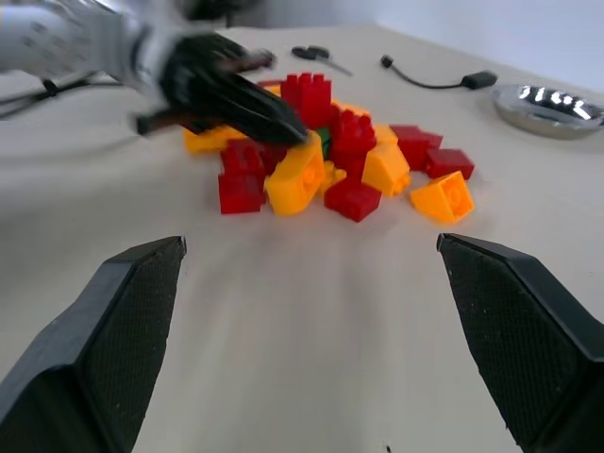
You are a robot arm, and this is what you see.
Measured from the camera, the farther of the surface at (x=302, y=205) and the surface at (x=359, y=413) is the surface at (x=302, y=205).
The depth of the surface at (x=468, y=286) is 9cm.
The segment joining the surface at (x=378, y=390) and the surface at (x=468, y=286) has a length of 11cm.
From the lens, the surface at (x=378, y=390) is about 18cm away.
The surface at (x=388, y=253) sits 25cm from the camera.
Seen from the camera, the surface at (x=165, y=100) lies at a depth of 25cm.
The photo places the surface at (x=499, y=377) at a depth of 8cm.
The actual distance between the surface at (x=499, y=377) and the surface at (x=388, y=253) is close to 18cm.
